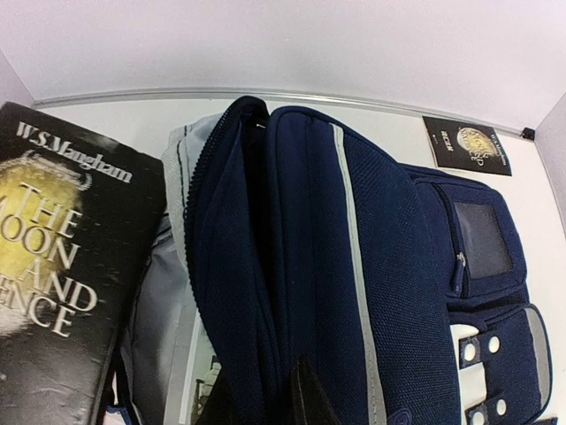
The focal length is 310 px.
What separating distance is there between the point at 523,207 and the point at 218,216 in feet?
1.692

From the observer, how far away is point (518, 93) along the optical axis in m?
0.405

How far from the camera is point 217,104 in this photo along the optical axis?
47.9 centimetres

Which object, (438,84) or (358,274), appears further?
(438,84)

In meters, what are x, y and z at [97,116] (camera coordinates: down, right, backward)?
(-0.180, -0.334, -0.483)

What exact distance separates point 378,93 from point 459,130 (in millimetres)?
158

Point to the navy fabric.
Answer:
(309,249)

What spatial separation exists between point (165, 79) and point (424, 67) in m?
0.451

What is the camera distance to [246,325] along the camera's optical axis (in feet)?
0.245

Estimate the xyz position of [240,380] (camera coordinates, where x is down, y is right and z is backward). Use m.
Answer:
(0.043, -0.009, -0.071)

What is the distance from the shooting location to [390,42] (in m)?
0.389

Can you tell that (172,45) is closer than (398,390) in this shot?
No

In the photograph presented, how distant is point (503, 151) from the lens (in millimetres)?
431

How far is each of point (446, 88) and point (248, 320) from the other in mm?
532

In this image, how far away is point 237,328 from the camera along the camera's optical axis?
7.4cm

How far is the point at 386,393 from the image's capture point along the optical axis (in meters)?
0.121

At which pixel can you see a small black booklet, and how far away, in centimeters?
[468,146], 43.2 centimeters

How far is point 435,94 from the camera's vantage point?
1.505 feet

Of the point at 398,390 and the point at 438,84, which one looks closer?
the point at 398,390
